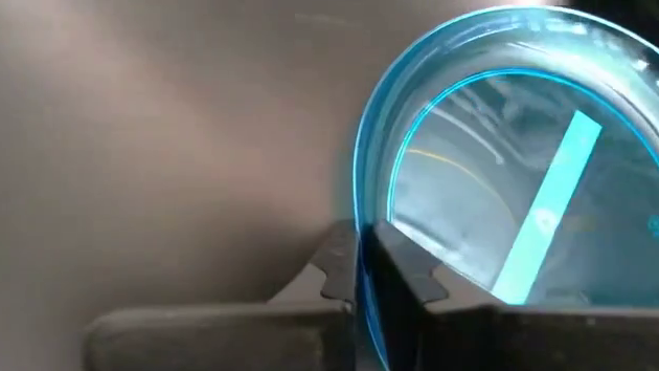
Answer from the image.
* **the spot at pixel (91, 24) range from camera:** 4.2 in
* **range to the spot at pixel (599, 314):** 1.4 in
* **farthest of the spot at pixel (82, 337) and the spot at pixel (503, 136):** the spot at pixel (503, 136)
